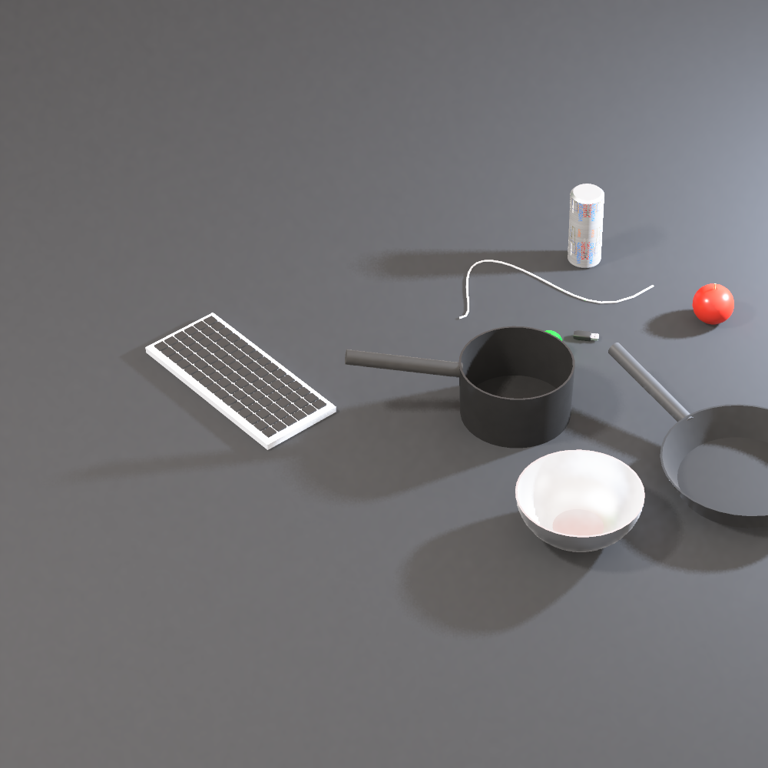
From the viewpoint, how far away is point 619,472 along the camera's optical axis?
3.485m

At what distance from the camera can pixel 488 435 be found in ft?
11.833

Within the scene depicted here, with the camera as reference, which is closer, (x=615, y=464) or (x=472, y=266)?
(x=615, y=464)

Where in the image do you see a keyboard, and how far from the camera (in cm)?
(240, 380), 370.8 cm

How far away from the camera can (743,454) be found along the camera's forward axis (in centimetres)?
358.4

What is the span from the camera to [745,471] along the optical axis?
3556mm

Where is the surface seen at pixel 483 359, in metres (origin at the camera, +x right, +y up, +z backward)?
(0.149, 0.036, -3.691)

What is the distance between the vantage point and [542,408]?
3566 mm

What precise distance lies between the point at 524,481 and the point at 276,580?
37.9cm

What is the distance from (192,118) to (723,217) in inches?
37.05

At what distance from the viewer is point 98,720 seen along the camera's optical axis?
321.0 centimetres

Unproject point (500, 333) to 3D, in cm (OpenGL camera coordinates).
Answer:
(17.4, 7.5, -367.6)

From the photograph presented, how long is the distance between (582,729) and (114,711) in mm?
610

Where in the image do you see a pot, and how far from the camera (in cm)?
(501, 383), 371.4 cm

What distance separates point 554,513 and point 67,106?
4.346 ft

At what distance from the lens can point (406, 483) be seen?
3.552 m

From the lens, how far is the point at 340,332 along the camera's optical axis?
3.820m

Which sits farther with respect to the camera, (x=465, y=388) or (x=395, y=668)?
(x=465, y=388)
